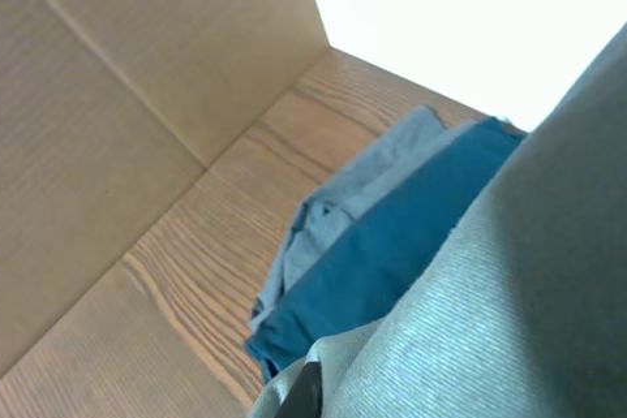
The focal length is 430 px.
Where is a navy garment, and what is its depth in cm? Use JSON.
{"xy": [348, 292], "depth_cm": 30.7}
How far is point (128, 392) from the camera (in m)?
0.384
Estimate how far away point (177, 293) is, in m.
0.418
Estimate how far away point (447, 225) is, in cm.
31.5
